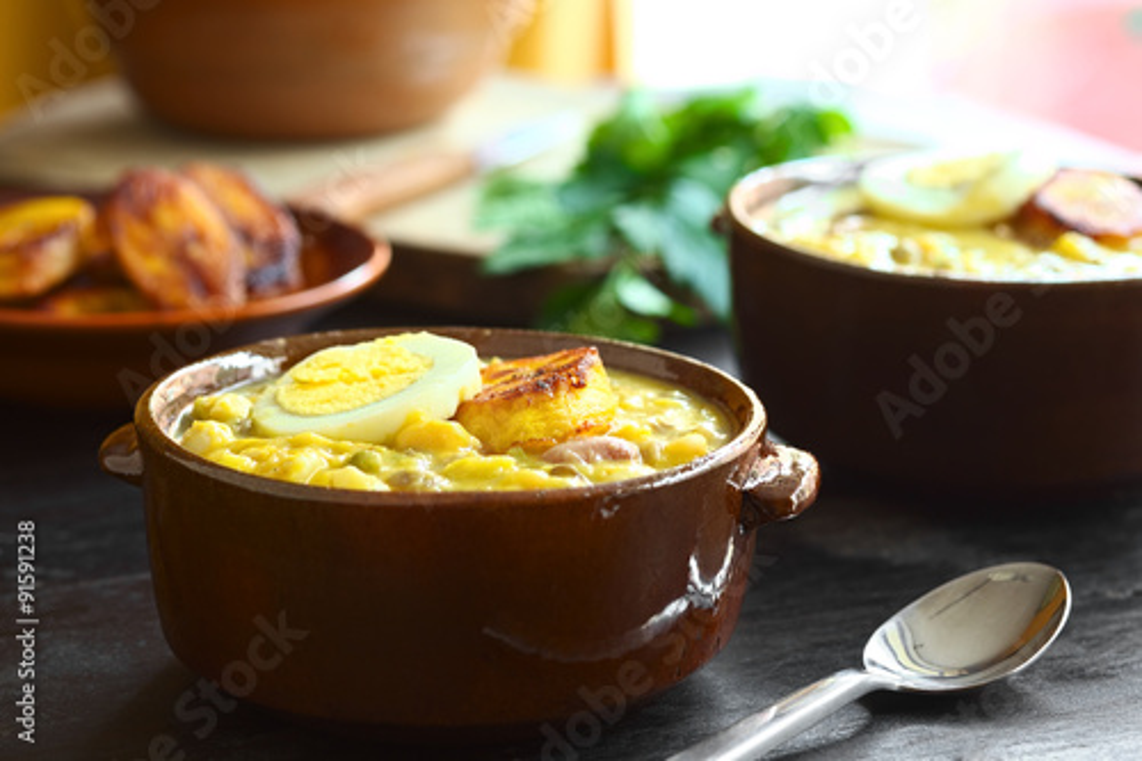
How much does the glazed pottery rim at (451, 499) measure along its longest side, in millimeters? Tell me briefly.

It's about 144 mm long.

Before I go further, how long is the brown ceramic bowl at (451, 563), in millimeters? Tell me briefly.

My estimate is 145 mm.

In the actual world, the hard-boiled egg half at (368, 387) is how far from the brown ceramic bowl at (451, 563), in millimeters? Tell me briefly.

Around 79 mm, point to point.

Camera distance of the brown ceramic bowl at (451, 563), in millimeters? Tell me briefly.

The camera is 533 mm from the brown ceramic bowl at (451, 563).

